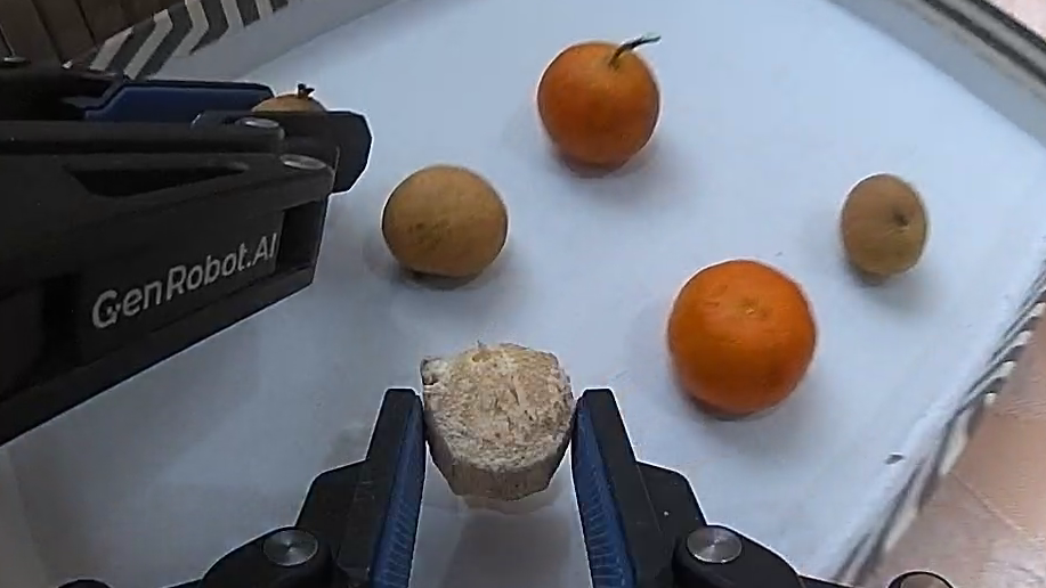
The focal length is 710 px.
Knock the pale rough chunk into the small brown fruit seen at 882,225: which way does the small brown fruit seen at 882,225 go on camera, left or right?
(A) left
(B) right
(B) right
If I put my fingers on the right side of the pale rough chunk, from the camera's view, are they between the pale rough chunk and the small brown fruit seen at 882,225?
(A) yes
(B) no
(A) yes
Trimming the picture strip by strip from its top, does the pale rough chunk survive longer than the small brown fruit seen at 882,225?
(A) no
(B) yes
(B) yes
